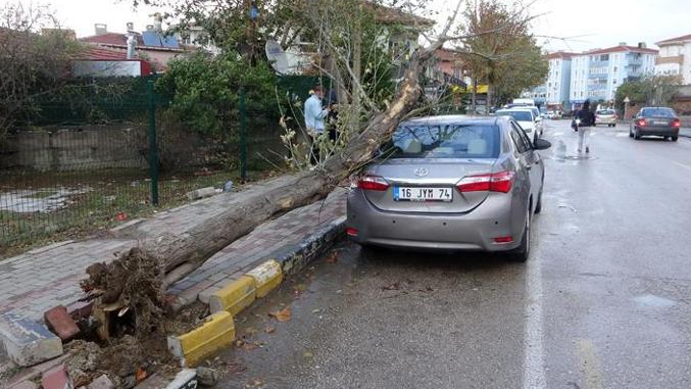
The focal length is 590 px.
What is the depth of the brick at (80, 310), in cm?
419.9
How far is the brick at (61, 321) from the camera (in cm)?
402.3
